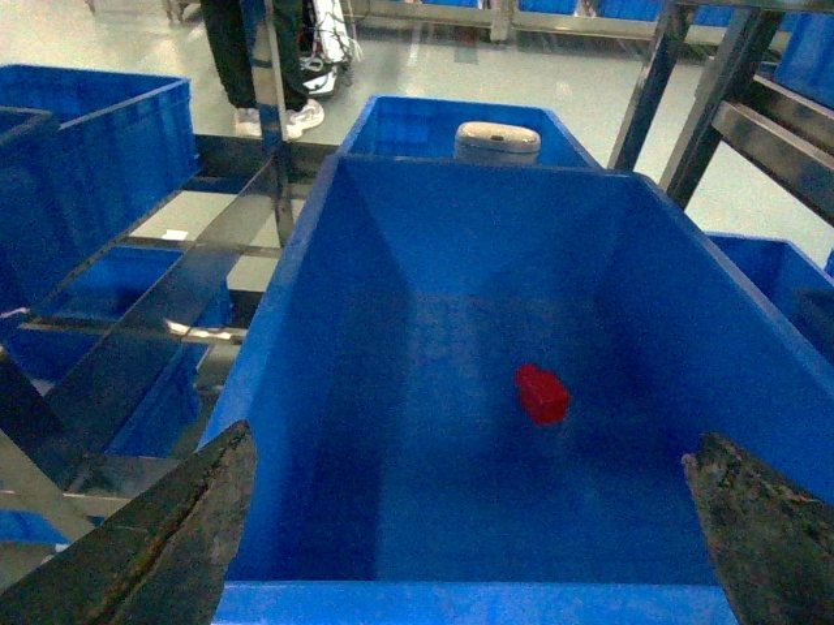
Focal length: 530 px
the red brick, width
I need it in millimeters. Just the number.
46
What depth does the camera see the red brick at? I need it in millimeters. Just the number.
485
